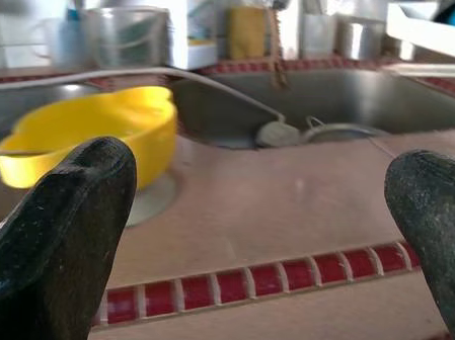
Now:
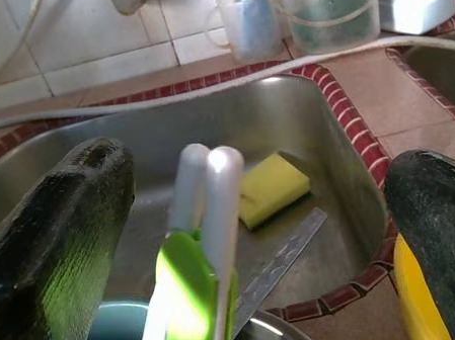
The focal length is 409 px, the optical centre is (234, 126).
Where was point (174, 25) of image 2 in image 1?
[7, 34]
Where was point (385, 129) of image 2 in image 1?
hidden
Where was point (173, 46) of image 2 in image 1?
[4, 51]
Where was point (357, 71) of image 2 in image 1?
[131, 83]
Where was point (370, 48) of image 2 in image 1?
[147, 72]
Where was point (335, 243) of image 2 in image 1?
hidden
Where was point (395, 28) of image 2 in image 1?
[173, 65]
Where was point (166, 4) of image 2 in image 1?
[2, 15]
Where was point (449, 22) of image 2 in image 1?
[212, 68]
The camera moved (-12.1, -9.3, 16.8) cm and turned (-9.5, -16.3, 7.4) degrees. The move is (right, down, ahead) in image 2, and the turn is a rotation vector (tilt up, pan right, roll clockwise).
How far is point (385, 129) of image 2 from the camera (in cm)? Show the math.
Same point in image 1: hidden, so can't triangulate
Estimated depth ≈ 32.5 cm
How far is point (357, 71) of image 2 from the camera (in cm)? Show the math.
Same point in image 1: (131, 83)
Lens distortion: small
Without the rotation = (131, 83) rotated by (9.5, 16.3, -7.4) degrees = (239, 21)
Parallax in x = 239 - 357 = -118 px
Pixels from centre = 239 - 234 = 5 px
Depth = (focal length · move right - pixels from centre · move ahead) / parallax = (409 · (-12.1) - 5 · 16.8) / (-118) = (-4948.9 - 84) / (-118) = -5032.9 / (-118) = 42.7 cm
